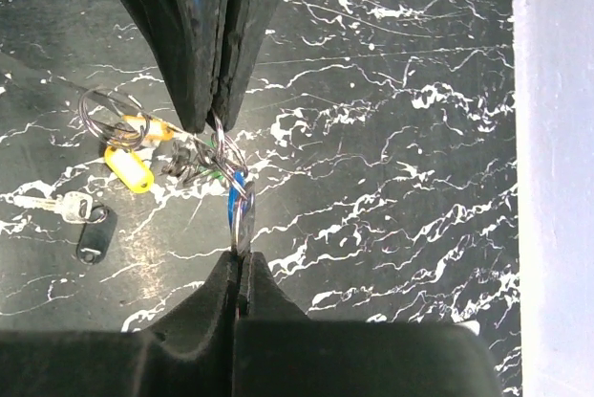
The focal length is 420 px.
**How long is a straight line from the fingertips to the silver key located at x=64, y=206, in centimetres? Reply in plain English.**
Right now, the silver key located at x=64, y=206 is 22.2 centimetres from the gripper tips.

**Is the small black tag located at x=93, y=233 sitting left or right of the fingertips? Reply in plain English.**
To center on the small black tag located at x=93, y=233, the arm must translate left.

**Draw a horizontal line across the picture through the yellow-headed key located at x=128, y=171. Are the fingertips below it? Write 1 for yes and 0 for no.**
1.

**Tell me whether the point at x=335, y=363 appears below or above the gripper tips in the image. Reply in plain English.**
The point at x=335, y=363 appears below the gripper tips in the image.

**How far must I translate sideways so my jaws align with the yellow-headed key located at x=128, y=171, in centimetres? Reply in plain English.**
In the left-right direction, the yellow-headed key located at x=128, y=171 is displaced from the claw by 9.7 centimetres left.

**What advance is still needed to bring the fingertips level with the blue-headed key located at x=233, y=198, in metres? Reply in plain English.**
The forward offset of the blue-headed key located at x=233, y=198 from the gripper's fingertips along the gripper's pointing direction is 0.010 metres.

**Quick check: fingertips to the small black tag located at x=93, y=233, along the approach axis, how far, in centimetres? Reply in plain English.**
Ignoring sideways offset, the small black tag located at x=93, y=233 is ahead of the fingertips along the approach axis by 11.5 centimetres.

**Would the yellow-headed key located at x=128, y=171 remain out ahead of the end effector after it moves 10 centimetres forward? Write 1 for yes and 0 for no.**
1

